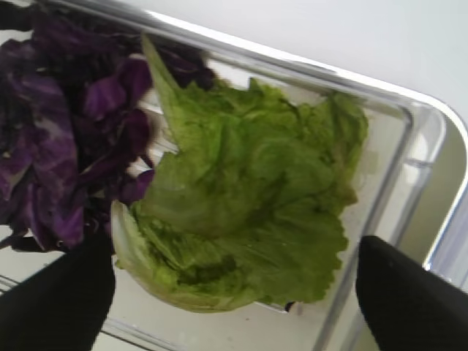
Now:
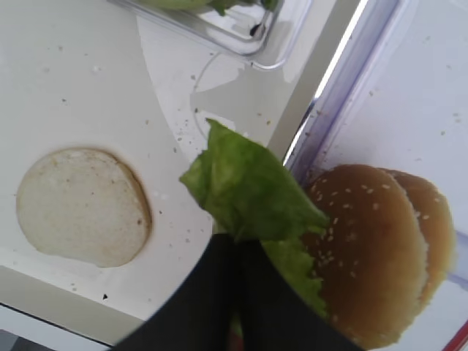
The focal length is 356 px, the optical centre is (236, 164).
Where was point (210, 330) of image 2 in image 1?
on the gripper
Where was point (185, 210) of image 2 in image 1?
out of view
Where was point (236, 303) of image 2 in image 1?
on the gripper
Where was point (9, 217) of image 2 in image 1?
out of view
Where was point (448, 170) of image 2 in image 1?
out of view
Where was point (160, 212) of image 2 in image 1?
out of view
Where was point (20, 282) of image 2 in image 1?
out of view
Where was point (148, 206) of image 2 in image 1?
out of view
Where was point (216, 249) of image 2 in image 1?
on the gripper
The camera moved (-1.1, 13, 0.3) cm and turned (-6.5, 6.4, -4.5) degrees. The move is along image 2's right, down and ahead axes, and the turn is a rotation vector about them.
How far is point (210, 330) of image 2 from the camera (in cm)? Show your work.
Match in image 1: it moves with the camera, so can't triangulate
Estimated depth ≈ 6.8 cm
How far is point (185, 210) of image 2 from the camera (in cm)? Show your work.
Match in image 1: out of view, so can't triangulate
Estimated depth ≈ 25.0 cm
